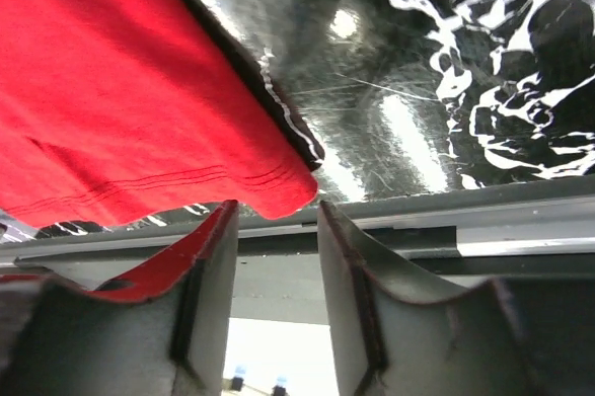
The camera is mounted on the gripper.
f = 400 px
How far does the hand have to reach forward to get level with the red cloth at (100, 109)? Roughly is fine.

4 cm

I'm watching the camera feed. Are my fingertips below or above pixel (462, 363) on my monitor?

above

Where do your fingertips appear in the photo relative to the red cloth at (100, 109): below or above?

below

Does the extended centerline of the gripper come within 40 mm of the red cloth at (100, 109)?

no

